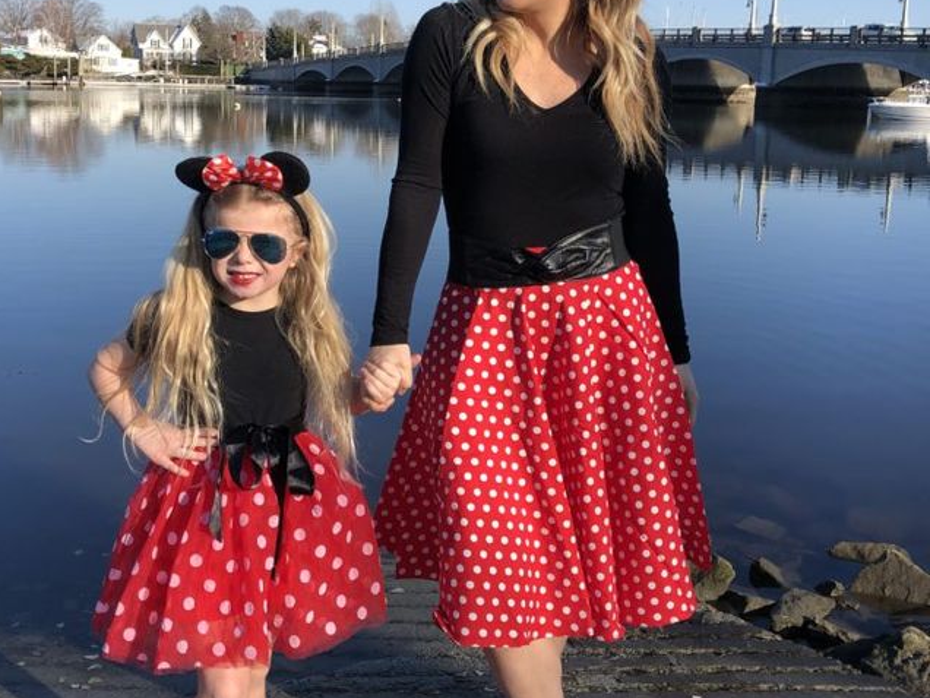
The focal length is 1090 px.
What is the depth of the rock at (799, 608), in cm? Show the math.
Edge pixels: (769, 624), (836, 602)
True size ≈ 35.5 cm
Size in pixels = √((836 - 769)² + (624 - 602)²) = 71 px
Depth = focal length · true size / size in pixels = 1090 · 35.5 / 71 = 545.0 cm
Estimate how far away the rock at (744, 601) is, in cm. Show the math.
Edge pixels: (718, 598), (770, 609)
True size ≈ 27.5 cm
Size in pixels = √((770 - 718)² + (609 - 598)²) = 53 px
Depth = focal length · true size / size in pixels = 1090 · 27.5 / 53 = 565.6 cm
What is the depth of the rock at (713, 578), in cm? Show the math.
Edge pixels: (731, 562), (698, 601)
True size ≈ 26.3 cm
Size in pixels = √((731 - 698)² + (601 - 562)²) = 51 px
Depth = focal length · true size / size in pixels = 1090 · 26.3 / 51 = 562.1 cm
